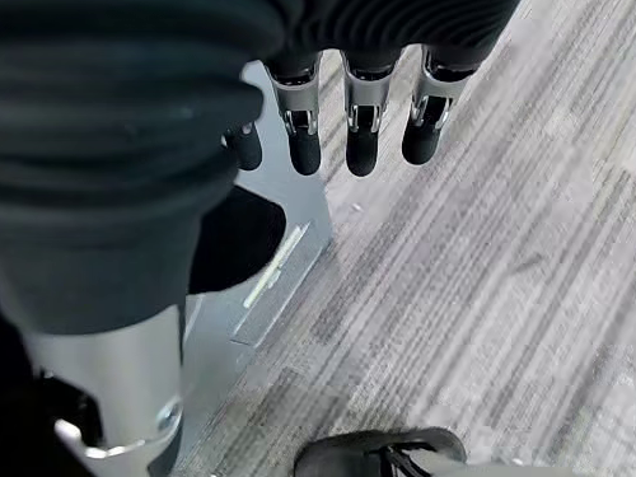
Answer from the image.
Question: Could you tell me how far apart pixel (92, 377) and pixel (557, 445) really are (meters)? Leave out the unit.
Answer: 0.528

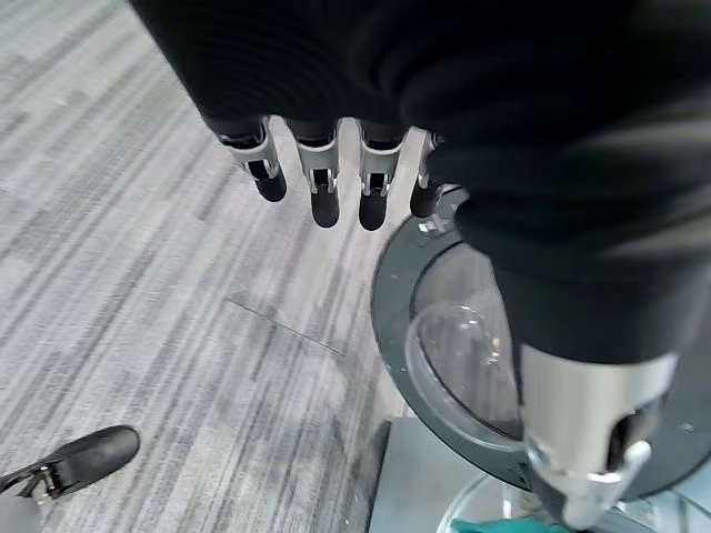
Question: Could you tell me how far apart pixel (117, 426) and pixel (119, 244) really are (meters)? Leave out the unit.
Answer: 0.275

